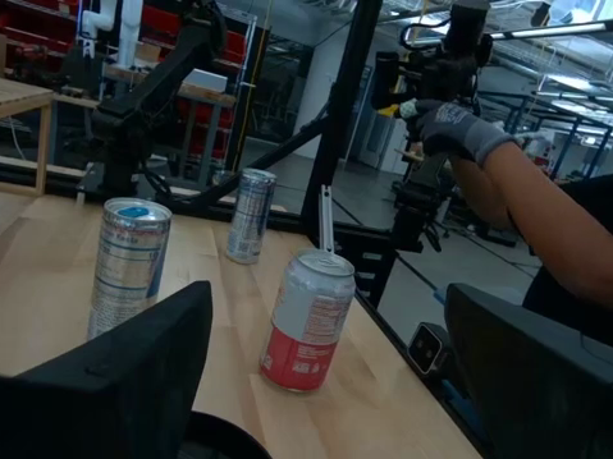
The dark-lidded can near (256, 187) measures 4.7 centimeters across.
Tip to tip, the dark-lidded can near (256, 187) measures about 14.2 centimeters.
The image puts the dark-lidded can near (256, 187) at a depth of 59.9 centimeters.
